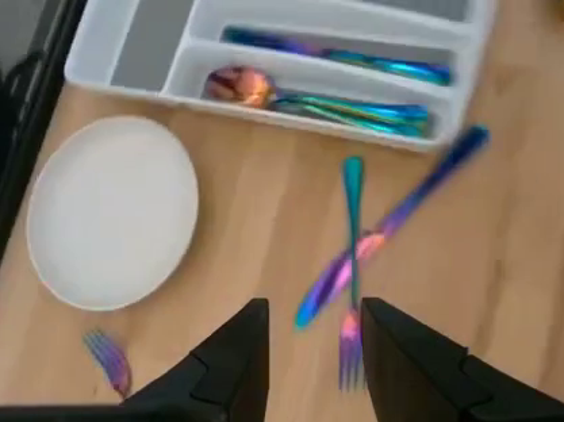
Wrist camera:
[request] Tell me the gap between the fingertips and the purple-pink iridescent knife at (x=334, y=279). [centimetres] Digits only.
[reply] 27.6
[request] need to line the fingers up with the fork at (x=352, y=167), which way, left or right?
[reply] right
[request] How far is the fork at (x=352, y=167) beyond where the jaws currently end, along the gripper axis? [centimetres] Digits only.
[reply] 30.1
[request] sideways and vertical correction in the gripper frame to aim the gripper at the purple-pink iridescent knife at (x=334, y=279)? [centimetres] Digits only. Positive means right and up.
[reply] 3.7, -10.1
